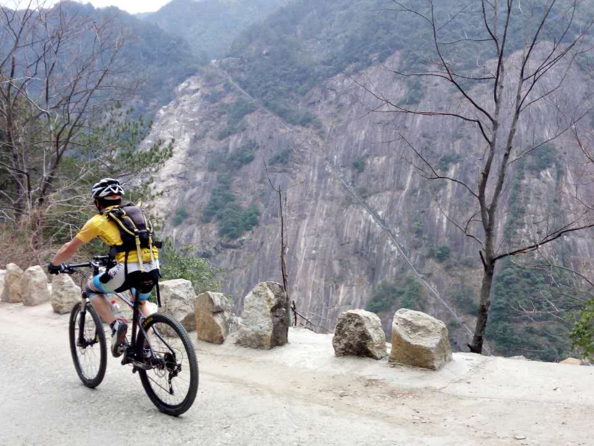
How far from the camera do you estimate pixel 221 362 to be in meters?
5.50

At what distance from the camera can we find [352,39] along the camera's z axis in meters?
64.0

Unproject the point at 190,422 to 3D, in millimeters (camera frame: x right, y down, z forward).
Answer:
(-789, 1479, 3763)

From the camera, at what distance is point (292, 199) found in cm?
5534

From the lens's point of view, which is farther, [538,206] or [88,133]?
[538,206]

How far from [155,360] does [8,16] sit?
13315 mm

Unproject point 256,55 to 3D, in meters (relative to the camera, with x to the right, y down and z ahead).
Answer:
(-6.14, -25.08, 76.57)

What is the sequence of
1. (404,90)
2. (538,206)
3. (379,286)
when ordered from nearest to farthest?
(538,206) < (379,286) < (404,90)

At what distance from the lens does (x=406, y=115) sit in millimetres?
47720

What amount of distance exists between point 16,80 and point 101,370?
1211 cm

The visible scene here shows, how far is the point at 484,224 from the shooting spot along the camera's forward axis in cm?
690

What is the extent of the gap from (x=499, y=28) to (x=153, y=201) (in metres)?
22.9

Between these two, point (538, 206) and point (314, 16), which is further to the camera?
point (314, 16)

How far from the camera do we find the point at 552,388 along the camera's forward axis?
435 centimetres

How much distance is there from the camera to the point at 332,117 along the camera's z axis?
6491 cm

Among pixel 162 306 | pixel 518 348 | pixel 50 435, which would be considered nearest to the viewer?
pixel 50 435

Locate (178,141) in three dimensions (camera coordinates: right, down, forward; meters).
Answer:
(-15.35, -10.51, 65.45)

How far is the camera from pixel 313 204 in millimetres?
54476

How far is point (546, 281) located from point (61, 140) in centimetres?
2127

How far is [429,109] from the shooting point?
54.1m

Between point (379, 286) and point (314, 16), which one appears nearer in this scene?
point (379, 286)

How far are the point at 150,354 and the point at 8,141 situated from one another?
546 inches

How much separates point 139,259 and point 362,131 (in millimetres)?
57772
